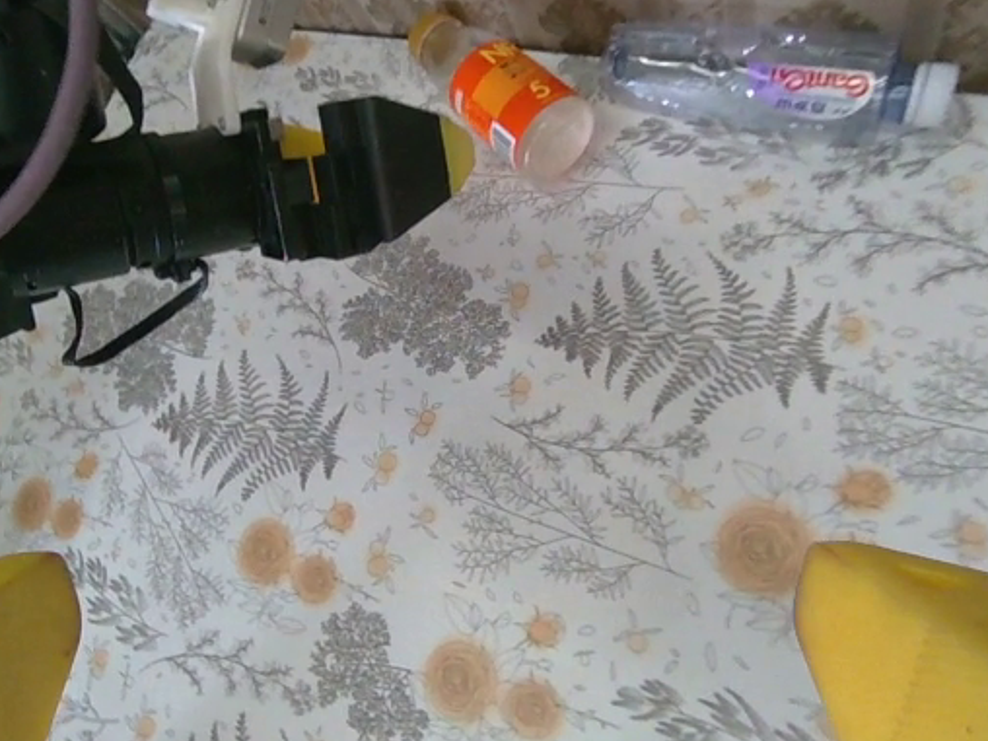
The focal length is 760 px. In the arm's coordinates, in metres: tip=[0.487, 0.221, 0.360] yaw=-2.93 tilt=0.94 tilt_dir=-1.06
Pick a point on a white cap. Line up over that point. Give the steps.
White cap: at (934, 86)
Spot straight below the gripper: (686, 631)
Offset right in the image: about 0.162 m
Offset up in the image: about 0.245 m
Image right, in the arm's axes = (cos(yaw), sin(yaw)) = (cos(-2.93), sin(-2.93)) = (-0.978, -0.210)
Image up, in the arm's axes = (-sin(yaw), cos(yaw)) = (0.210, -0.978)
Move = offset right * image right + offset up * image up = 0.162 * (-0.978, -0.210) + 0.245 * (0.210, -0.978) = (-0.107, -0.274) m
New position = tip + move = (0.487, 0.221) + (-0.107, -0.274) = (0.380, -0.053) m
Distance to move = sqrt((-0.107)^2 + (-0.274)^2) = 0.294 m
Lined up already (within 0.02 m)? 0.294 >= 0.02, so no
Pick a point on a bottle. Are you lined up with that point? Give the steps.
Bottle: at (514, 105)
Spot straight below the gripper: (686, 631)
Offset right in the image: about -0.048 m
Offset up in the image: about 0.284 m
Image right, in the arm's axes = (cos(yaw), sin(yaw)) = (cos(-2.93), sin(-2.93)) = (-0.978, -0.210)
Image up, in the arm's axes = (-sin(yaw), cos(yaw)) = (0.210, -0.978)
Move = offset right * image right + offset up * image up = -0.048 * (-0.978, -0.210) + 0.284 * (0.210, -0.978) = (0.107, -0.268) m
New position = tip + move = (0.487, 0.221) + (0.107, -0.268) = (0.594, -0.047) m
Distance to move = sqrt(0.107^2 + (-0.268)^2) = 0.289 m
Lined up (within 0.02 m)? 0.289 >= 0.02, so no
